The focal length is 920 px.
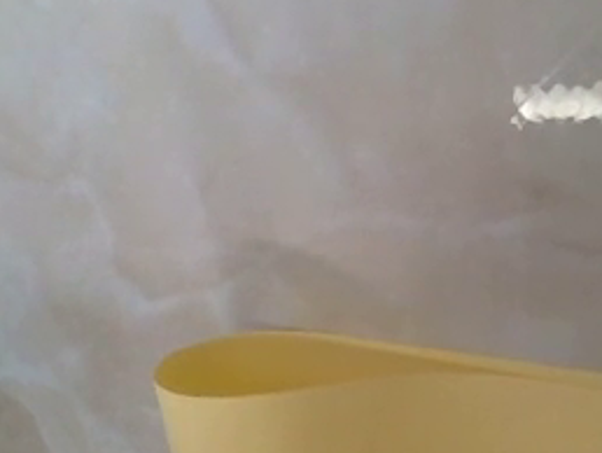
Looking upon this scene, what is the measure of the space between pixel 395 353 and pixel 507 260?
1.6 centimetres

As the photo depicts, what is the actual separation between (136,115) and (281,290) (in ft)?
0.09

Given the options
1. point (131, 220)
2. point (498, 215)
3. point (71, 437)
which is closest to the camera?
point (498, 215)

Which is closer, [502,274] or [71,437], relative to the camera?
[502,274]

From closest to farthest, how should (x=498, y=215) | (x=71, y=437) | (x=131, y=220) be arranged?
1. (x=498, y=215)
2. (x=131, y=220)
3. (x=71, y=437)

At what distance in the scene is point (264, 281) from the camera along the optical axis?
3.80 inches

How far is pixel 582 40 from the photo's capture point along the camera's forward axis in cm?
6.5

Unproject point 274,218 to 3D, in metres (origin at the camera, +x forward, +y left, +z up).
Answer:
(0.093, 0.002, 0.001)

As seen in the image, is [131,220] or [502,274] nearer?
[502,274]

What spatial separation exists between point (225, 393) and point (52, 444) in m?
0.05

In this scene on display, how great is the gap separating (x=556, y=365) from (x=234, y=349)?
0.04 metres

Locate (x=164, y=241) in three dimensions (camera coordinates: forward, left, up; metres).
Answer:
(0.108, 0.015, -0.002)

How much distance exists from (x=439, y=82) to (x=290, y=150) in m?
0.02

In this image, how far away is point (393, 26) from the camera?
0.08 m

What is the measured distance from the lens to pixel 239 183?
0.10 meters

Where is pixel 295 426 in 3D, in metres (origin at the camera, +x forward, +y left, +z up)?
(0.095, 0.001, -0.021)

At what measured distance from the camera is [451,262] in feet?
0.26

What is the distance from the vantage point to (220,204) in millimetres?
99

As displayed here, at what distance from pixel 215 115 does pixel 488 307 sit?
36 mm

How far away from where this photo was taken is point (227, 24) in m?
0.09

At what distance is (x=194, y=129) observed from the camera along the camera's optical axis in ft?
0.33

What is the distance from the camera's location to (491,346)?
0.08 metres
